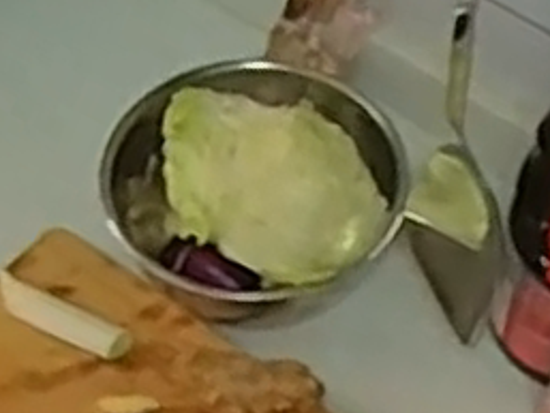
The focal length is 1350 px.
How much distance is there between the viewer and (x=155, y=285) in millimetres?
759

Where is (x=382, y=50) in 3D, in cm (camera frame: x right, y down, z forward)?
(6.6, -9.5, 82.9)

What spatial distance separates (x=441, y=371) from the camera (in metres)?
0.750

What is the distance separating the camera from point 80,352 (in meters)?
0.738

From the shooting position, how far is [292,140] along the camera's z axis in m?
0.699

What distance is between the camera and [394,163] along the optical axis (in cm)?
76.1

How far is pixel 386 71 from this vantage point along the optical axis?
2.738 ft

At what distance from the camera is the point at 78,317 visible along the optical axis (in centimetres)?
75.3

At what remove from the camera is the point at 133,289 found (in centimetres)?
76.6

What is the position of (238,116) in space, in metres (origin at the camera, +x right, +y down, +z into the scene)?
(-0.019, -0.047, 0.722)

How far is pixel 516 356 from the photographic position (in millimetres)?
719

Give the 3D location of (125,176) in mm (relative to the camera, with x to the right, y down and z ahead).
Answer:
(-84, -16, 768)
